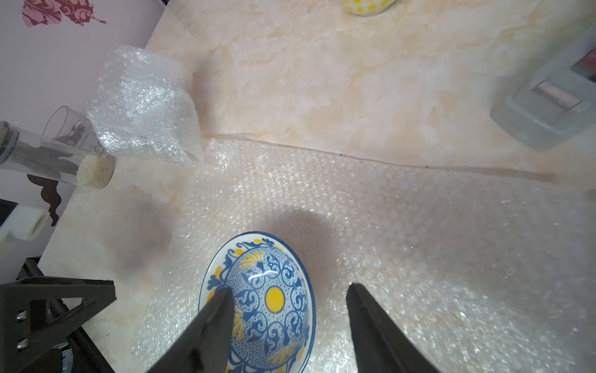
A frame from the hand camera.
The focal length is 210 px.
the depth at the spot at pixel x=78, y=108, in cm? 51.3 cm
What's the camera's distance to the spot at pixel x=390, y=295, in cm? 19.5 cm
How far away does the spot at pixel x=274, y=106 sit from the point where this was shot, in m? 0.325 m
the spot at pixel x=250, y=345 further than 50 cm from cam no
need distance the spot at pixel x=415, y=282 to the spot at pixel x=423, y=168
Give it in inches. 4.1 in
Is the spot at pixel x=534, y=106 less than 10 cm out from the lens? no
